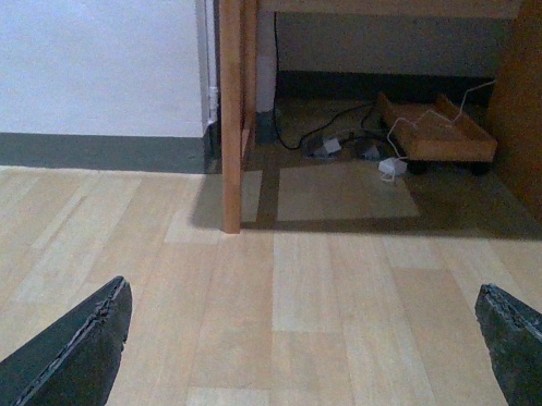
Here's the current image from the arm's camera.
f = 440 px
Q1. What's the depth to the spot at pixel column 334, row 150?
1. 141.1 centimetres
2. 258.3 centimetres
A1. 1. 141.1 centimetres

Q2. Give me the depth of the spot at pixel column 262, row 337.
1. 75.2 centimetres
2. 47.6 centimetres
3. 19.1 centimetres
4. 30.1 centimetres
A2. 1. 75.2 centimetres

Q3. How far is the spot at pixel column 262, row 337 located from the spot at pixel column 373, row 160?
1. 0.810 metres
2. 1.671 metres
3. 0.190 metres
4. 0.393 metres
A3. 1. 0.810 metres

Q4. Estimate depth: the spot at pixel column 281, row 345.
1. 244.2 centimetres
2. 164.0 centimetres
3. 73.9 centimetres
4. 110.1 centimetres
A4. 3. 73.9 centimetres

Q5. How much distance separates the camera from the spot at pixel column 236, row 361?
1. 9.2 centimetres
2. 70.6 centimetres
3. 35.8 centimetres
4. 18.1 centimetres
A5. 2. 70.6 centimetres

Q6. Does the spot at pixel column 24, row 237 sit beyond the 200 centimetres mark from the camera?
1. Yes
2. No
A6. 2. No

